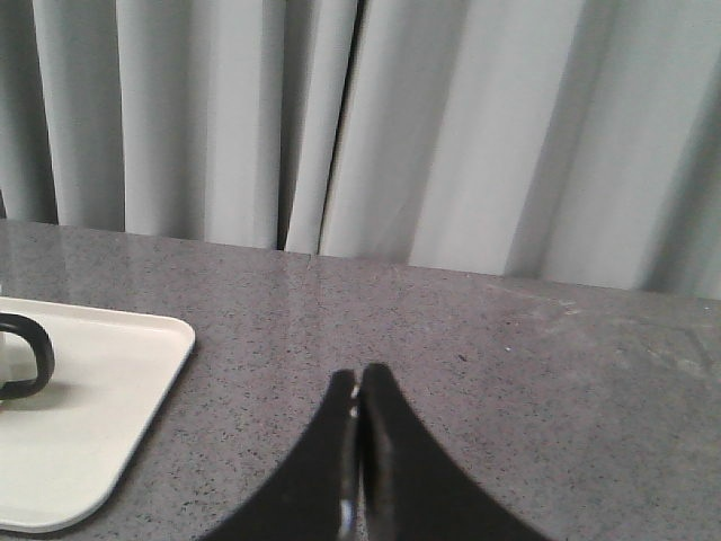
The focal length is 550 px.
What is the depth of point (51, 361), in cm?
39.8
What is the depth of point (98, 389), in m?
0.425
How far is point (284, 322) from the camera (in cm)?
54.1
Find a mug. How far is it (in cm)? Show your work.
Position in the image: (20, 326)
Endpoints: (27, 318), (27, 396)
Size in pixels = 396 - 318 = 78 px
Physical size ≈ 5.7 cm
Depth = focal length * physical size / size in pixels = 550 * 5.7 / 78 = 40.2 cm
